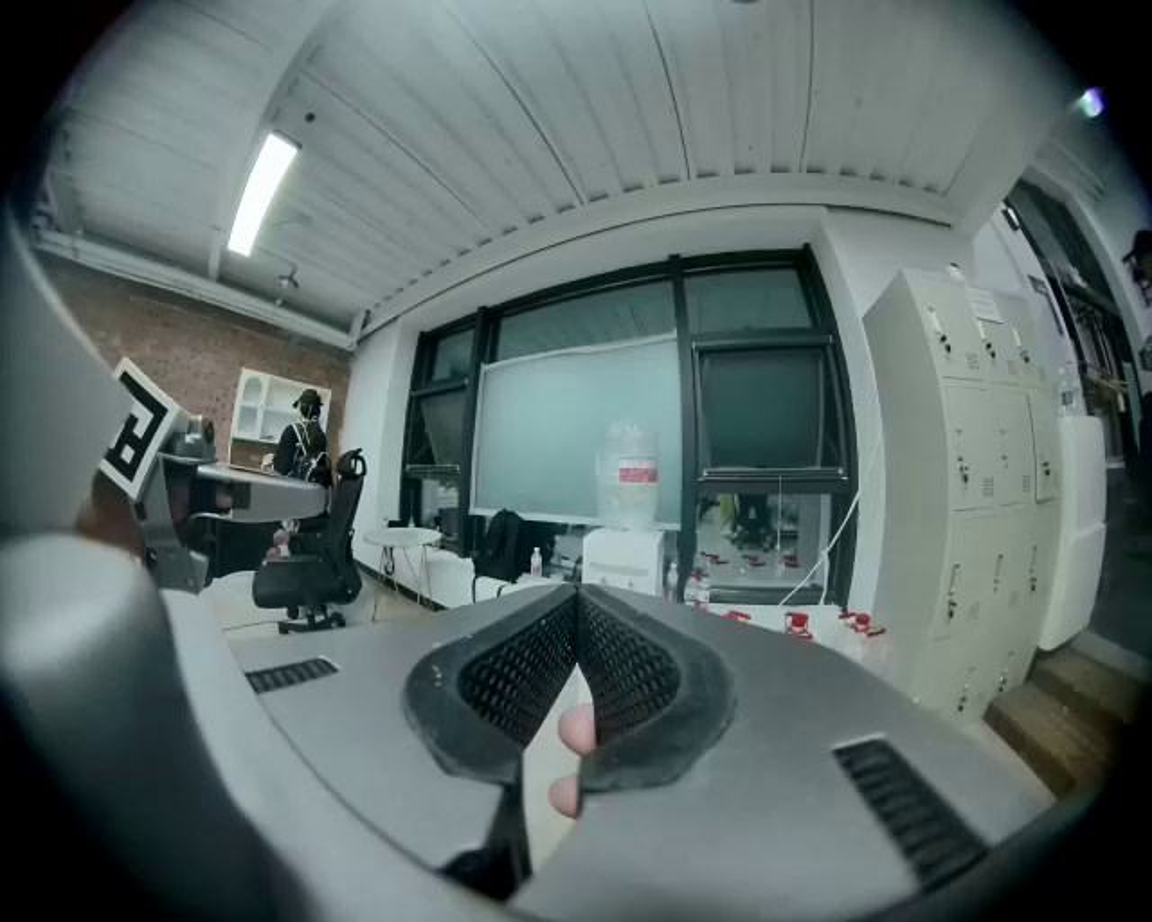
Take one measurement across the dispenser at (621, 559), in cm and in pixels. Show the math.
Physical span ≈ 31.1 cm
Opposite edges: (584, 558), (664, 562)
Span in the image = √((664 − 584)² + (562 − 558)²) = 80 px
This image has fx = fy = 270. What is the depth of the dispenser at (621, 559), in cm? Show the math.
Distance = focal length × physical span ÷ span in the image = 270 × 31.1 ÷ 80 = 105.0 cm
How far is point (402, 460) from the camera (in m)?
2.512
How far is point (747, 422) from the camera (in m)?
1.428
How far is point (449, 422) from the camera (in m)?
2.398
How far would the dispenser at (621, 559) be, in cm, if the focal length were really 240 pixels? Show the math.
Distance = focal length × physical span ÷ span in the image = 240 × 31.1 ÷ 80 = 93.3 cm
